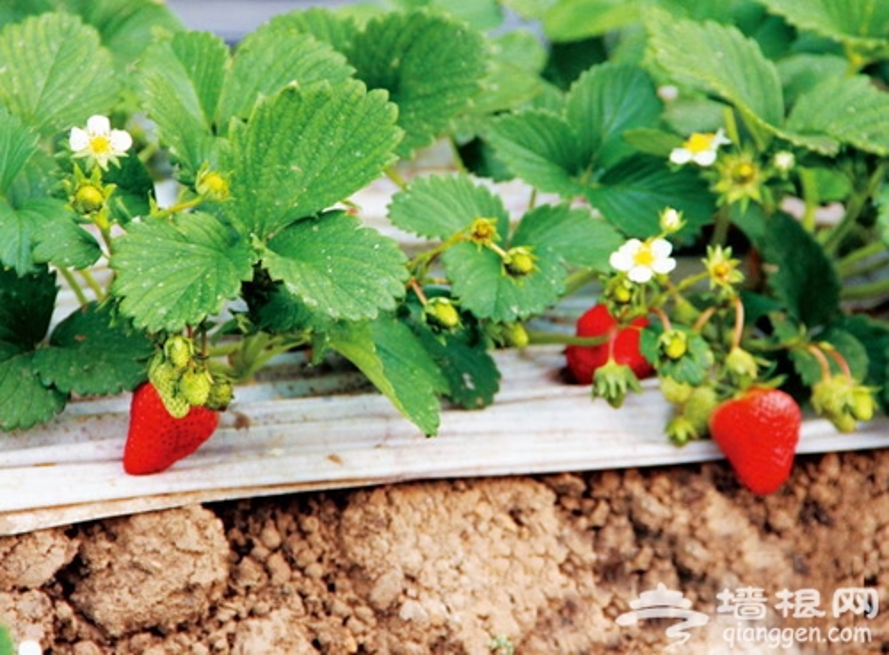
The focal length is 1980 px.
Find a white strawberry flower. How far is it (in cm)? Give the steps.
Location: (644, 258)
Edge pixels: (610, 262), (671, 257)
Size in pixels = √((671 − 610)² + (262 − 257)²) = 61 px
Real size ≈ 2.3 cm
Distance = focal length × real size / size in pixels = 1980 × 2.3 / 61 = 74.7 cm
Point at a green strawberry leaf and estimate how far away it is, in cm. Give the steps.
Location: (308, 153)
Edge pixels: (233, 202), (388, 102)
Size in pixels = √((388 − 233)² + (202 − 102)²) = 184 px
Real size ≈ 6.6 cm
Distance = focal length × real size / size in pixels = 1980 × 6.6 / 184 = 71.0 cm
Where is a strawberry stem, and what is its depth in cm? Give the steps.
Location: (564, 339)
Edge pixels: (528, 337), (605, 340)
Size in pixels = √((605 − 528)² + (340 − 337)²) = 77 px
Real size ≈ 3.2 cm
Distance = focal length × real size / size in pixels = 1980 × 3.2 / 77 = 82.3 cm
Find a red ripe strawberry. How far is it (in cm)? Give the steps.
Location: (758, 436)
Edge pixels: (751, 388), (767, 493)
Size in pixels = √((767 − 751)² + (493 − 388)²) = 106 px
Real size ≈ 4.2 cm
Distance = focal length × real size / size in pixels = 1980 × 4.2 / 106 = 78.5 cm
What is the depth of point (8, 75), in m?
0.769
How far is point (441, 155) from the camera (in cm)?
96.0
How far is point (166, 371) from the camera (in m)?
0.698
